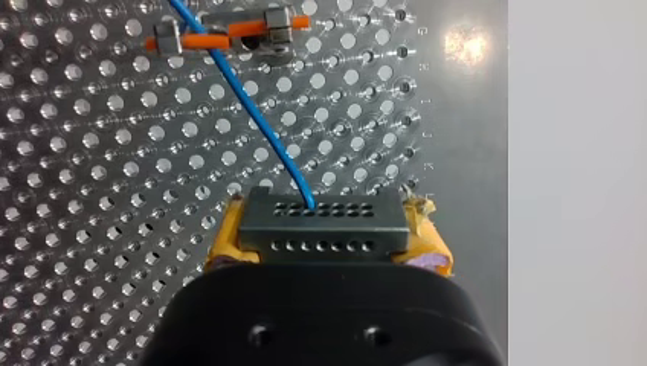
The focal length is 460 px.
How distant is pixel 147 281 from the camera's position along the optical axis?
0.306 metres

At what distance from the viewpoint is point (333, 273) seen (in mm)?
86

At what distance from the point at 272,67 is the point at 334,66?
3.7cm

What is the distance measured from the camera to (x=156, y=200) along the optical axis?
291mm

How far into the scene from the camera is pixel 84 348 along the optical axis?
1.051 ft

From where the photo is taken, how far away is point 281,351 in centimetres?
7.3

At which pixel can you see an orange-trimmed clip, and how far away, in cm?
[270, 31], 10.7 cm

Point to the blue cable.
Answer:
[246,99]

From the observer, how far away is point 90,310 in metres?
0.313

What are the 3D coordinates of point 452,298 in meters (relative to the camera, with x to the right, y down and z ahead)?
(0.024, 0.020, 0.084)

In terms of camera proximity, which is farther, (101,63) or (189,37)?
(101,63)

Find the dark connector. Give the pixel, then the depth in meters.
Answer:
(321, 227), 0.116 meters

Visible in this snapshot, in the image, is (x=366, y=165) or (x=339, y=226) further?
(x=366, y=165)

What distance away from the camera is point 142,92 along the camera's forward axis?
0.272 meters

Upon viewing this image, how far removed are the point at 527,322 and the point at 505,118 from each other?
0.150 meters

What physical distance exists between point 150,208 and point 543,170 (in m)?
0.254

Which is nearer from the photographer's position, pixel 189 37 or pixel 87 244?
pixel 189 37

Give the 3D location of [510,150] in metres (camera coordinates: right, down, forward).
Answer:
(0.120, -0.025, 0.291)

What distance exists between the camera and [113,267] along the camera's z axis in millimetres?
303

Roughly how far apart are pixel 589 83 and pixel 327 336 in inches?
10.98
